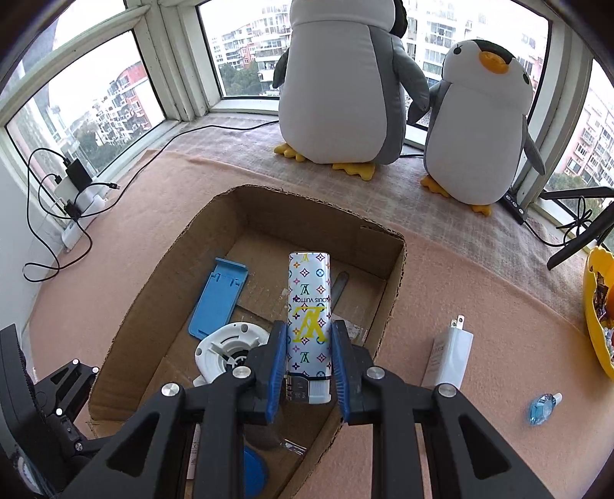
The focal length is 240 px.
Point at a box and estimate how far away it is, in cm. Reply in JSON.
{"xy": [252, 226], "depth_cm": 24.3}
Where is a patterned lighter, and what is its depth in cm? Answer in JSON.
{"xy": [310, 361], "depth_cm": 10.3}
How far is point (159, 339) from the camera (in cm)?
17.8
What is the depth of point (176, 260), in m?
0.179
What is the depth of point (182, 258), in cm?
18.4
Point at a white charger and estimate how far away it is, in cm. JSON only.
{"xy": [446, 366], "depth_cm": 13.7}
